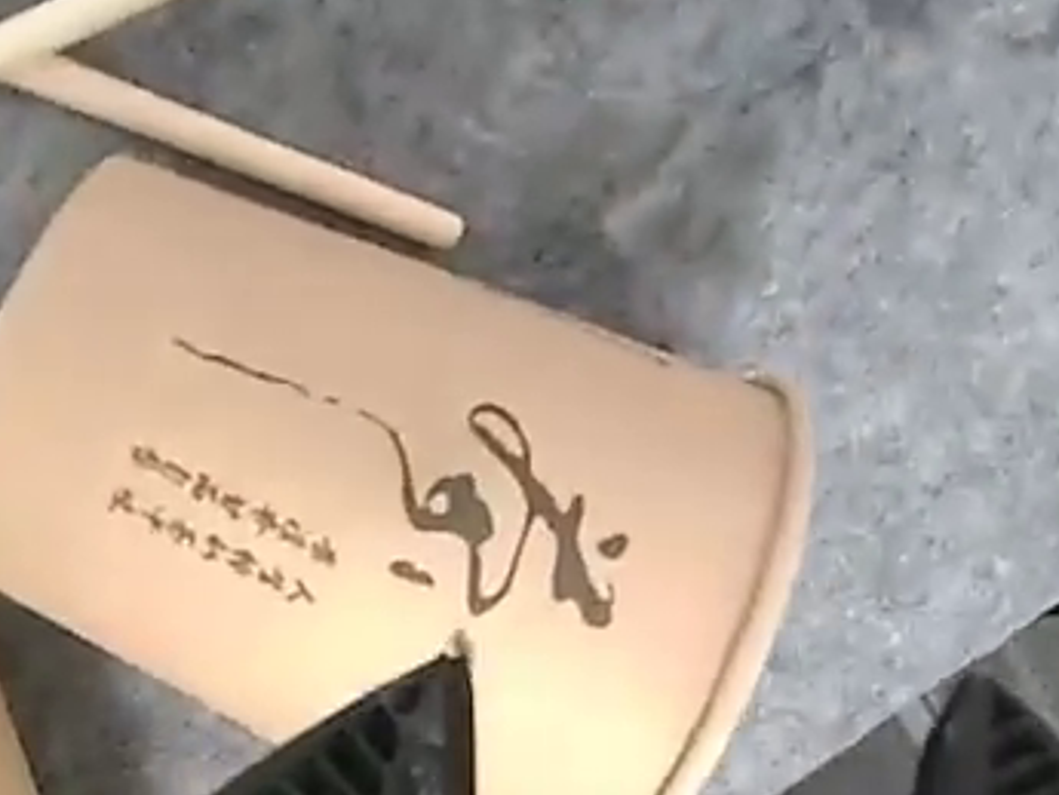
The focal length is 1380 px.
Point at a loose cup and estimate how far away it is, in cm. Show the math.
Position in the image: (363, 514)
Endpoints: (16, 278), (749, 689)
Size in the image = sqrt((749 - 16)^2 + (689 - 278)^2) = 840 px
Real size: about 9.0 cm
Depth = focal length * real size / size in the image = 1380 * 9.0 / 840 = 14.8 cm
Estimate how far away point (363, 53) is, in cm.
19.2
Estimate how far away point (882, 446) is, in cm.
22.4
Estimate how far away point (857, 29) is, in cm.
20.7
